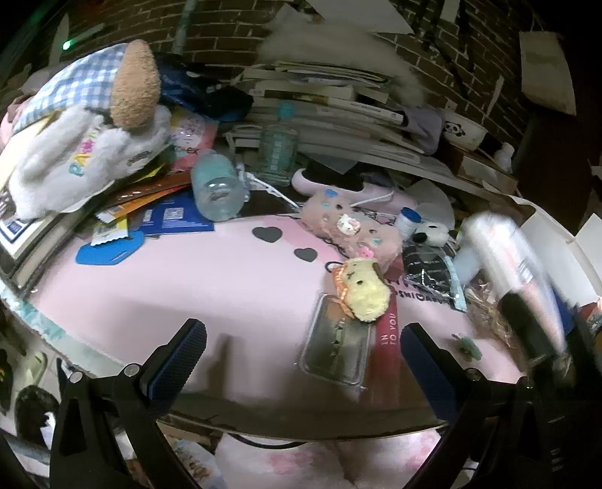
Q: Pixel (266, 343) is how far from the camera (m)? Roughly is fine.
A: roughly 0.14 meters
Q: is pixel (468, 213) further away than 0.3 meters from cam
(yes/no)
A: yes
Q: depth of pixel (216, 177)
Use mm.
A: roughly 189 millimeters
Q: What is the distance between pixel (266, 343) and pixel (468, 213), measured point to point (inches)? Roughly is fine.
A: roughly 19 inches
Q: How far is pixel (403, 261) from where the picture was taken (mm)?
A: roughly 220 millimeters
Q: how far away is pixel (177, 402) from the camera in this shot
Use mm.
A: roughly 95 millimeters
